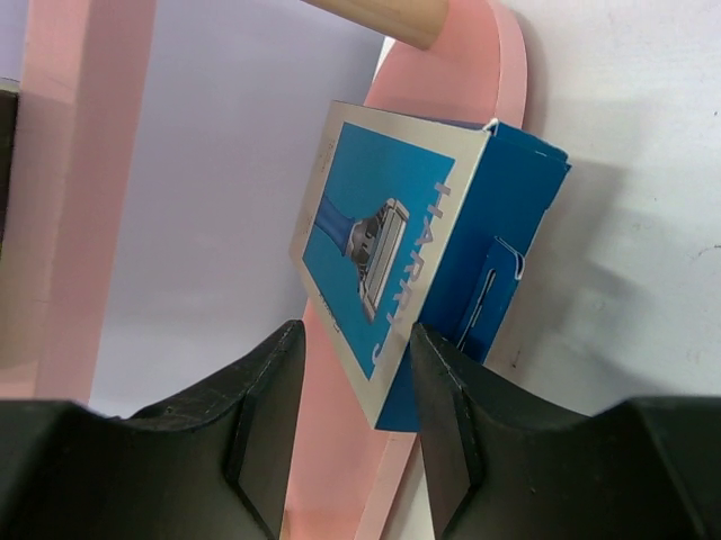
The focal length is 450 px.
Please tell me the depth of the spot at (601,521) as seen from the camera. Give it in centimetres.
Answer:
3.7 centimetres
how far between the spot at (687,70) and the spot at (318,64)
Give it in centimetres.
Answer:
35.3 centimetres
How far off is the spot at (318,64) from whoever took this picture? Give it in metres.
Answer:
0.434 metres
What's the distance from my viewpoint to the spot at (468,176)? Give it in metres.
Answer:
0.139 metres
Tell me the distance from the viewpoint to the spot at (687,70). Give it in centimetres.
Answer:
14.3 centimetres
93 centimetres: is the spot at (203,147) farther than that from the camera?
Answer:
No
